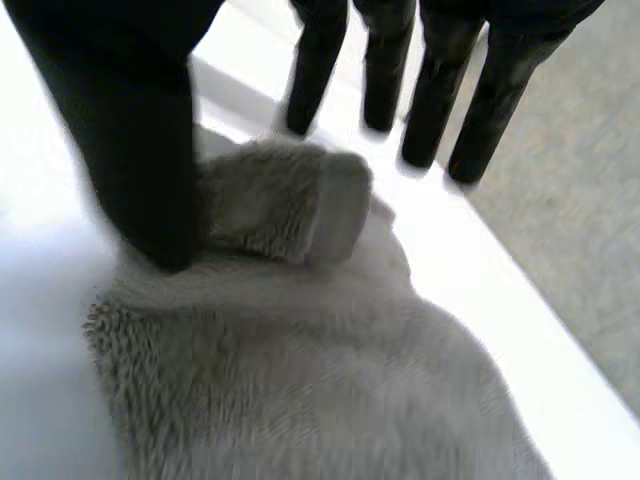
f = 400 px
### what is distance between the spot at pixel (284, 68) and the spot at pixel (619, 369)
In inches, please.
About 23.9 in

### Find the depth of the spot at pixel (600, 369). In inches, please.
About 21.1 in

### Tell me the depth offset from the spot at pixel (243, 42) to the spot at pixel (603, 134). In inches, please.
About 3.8 in

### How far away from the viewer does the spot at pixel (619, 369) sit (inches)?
About 20.6 in

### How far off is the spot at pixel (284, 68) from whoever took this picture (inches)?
About 21.0 in

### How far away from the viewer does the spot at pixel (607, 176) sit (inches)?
About 22.8 in

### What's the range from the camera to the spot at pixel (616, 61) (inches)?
About 23.7 in

